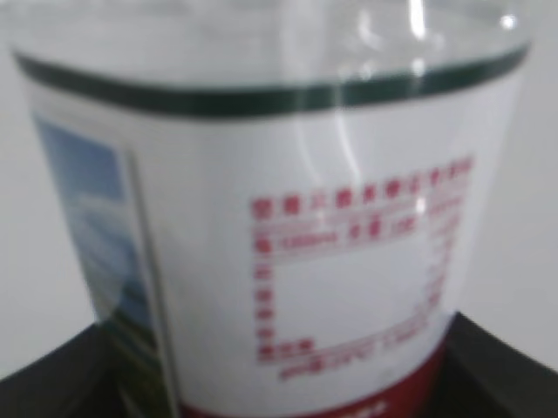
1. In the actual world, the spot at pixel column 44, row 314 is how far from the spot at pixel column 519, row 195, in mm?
345
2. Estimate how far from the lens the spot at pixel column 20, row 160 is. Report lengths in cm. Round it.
33
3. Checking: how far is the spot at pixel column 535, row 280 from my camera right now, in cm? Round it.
29
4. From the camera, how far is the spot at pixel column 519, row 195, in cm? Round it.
30
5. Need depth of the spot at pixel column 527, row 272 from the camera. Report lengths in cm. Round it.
30
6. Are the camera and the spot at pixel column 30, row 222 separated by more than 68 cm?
no
